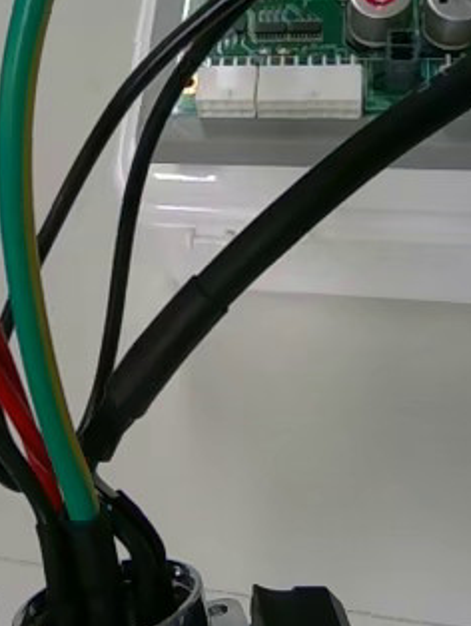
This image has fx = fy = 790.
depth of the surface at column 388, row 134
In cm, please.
That's 9.8 centimeters.

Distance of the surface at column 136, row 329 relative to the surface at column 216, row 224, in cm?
They're about 10.6 centimeters apart.

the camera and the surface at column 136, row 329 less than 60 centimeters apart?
yep

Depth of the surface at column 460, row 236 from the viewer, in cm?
I'd say 27.8 centimeters.

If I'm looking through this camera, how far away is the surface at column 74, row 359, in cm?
Maybe 37.6 centimeters.

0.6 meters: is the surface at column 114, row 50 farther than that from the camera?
nope

